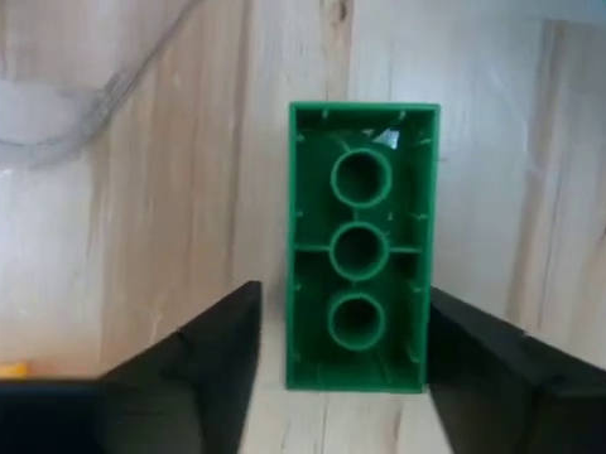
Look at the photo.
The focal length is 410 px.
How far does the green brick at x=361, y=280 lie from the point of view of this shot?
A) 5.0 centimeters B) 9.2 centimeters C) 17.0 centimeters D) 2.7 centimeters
B
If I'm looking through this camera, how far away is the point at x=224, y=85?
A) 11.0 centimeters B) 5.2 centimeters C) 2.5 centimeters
A
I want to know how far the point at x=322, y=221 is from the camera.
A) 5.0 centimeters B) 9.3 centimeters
B
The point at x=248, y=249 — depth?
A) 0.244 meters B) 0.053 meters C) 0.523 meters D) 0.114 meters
D
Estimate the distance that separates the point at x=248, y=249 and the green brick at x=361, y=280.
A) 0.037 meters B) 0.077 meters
A
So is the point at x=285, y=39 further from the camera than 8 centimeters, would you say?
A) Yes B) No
A
